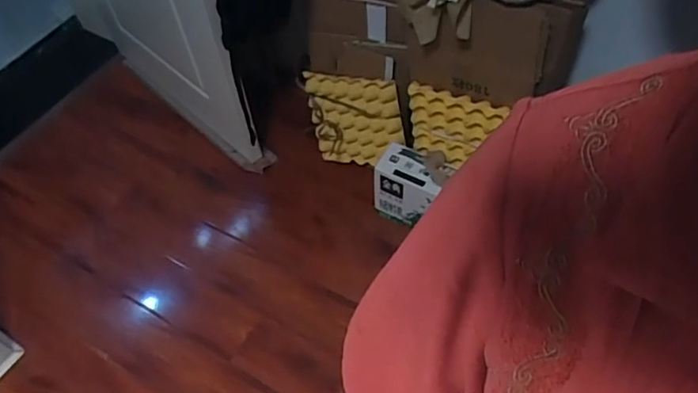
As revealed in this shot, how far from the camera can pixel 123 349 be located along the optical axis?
4.671ft

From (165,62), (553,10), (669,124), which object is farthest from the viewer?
(165,62)

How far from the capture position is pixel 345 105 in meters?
1.64

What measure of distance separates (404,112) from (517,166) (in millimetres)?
1292

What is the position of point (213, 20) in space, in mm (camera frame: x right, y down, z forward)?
(-349, -450, 1416)

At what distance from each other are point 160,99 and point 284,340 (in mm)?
1073

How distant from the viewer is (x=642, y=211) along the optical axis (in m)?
0.20

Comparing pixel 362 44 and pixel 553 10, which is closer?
pixel 553 10

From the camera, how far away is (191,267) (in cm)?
163.8

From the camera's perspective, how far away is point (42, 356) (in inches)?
57.81

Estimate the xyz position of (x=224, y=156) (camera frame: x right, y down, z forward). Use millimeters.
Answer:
(-417, -134, 1845)

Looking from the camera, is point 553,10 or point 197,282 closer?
point 553,10

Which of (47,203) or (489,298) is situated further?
(47,203)

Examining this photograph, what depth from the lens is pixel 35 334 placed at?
1492 mm

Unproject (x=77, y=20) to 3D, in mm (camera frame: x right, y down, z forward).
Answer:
(-1197, -775, 2429)

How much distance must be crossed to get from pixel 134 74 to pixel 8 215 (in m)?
0.66

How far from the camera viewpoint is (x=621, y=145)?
211mm

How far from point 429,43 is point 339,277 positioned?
67.9cm

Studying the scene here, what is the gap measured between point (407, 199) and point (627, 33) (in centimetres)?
65.3

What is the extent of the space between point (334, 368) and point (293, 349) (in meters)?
0.12

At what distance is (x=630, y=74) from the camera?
0.746ft

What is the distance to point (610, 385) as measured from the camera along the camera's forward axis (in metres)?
0.22

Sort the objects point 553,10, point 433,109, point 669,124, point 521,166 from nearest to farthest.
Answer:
point 669,124 → point 521,166 → point 553,10 → point 433,109
